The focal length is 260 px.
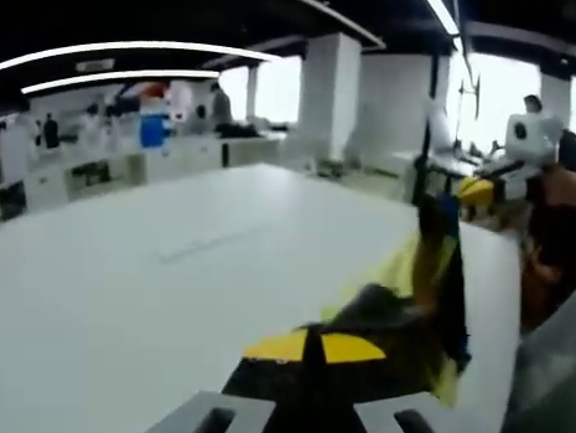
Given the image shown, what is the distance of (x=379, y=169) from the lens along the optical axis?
4.68 m

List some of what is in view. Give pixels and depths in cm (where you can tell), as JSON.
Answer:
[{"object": "white table", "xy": [115, 302], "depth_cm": 33.6}, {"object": "garment", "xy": [431, 302]}]

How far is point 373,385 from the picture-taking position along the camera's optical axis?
68 millimetres

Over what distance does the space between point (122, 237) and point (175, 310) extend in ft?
1.02

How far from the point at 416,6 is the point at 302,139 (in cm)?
271.5

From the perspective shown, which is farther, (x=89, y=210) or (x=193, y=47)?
(x=193, y=47)

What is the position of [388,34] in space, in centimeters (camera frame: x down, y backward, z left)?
(-331.5, -366.2, -172.1)

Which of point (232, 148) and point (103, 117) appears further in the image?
point (103, 117)

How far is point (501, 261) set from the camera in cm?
47.6

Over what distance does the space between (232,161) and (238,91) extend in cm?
393.1

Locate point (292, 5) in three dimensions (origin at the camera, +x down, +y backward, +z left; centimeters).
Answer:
(-319.4, -305.3, 1.1)

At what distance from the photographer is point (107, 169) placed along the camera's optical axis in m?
3.87

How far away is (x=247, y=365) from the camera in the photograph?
0.08 metres

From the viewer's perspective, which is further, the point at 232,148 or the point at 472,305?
the point at 232,148

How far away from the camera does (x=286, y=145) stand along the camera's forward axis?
2.81 meters

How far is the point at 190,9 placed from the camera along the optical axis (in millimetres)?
3044

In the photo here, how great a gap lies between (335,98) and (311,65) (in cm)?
86.7

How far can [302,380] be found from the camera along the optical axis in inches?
2.90
